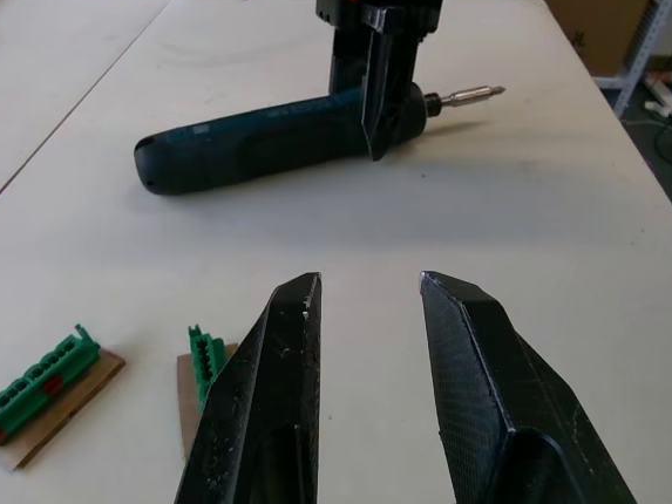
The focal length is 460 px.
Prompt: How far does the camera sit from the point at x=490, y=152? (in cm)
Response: 30

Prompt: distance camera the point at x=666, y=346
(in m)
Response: 0.20

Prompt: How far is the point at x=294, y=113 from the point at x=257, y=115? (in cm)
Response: 2

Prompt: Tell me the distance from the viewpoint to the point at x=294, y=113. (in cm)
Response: 27

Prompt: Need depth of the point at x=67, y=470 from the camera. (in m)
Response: 0.16

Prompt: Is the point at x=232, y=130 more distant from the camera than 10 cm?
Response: Yep

